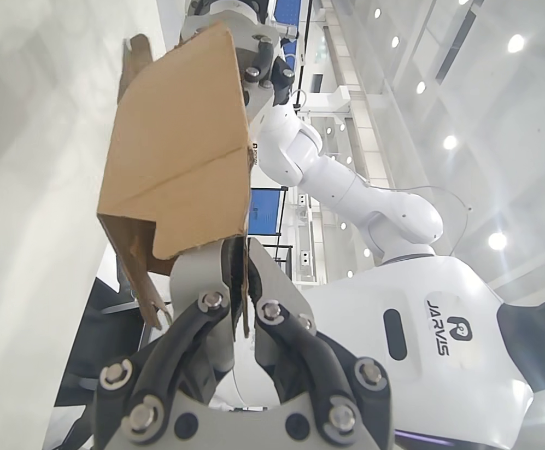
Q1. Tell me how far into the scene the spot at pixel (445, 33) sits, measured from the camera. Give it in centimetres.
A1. 450.0 cm

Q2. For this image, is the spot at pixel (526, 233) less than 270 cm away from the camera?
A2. no

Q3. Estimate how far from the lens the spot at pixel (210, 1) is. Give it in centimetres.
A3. 20.6 cm

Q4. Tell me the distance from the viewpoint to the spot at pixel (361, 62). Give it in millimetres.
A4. 6327 mm

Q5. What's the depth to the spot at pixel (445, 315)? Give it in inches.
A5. 14.1 in

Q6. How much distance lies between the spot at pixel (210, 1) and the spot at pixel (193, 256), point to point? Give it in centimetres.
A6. 21.7 cm

